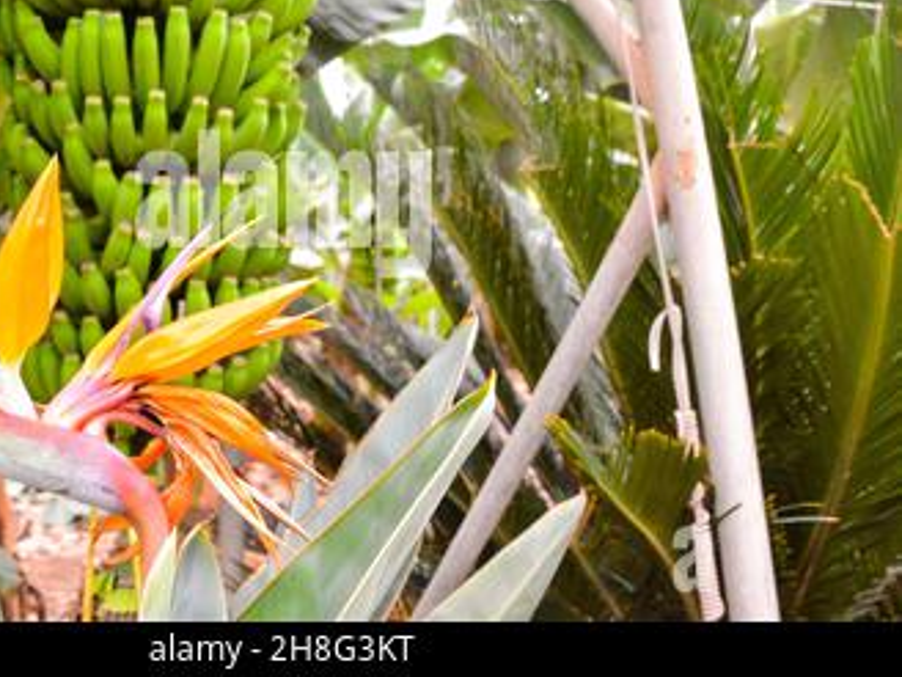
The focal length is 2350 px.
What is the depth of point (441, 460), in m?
0.931
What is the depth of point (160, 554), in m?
0.889
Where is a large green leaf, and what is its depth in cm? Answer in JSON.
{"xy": [380, 444], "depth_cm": 107.6}
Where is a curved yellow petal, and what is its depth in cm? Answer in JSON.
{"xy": [28, 271], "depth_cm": 91.4}
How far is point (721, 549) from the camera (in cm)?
117.6
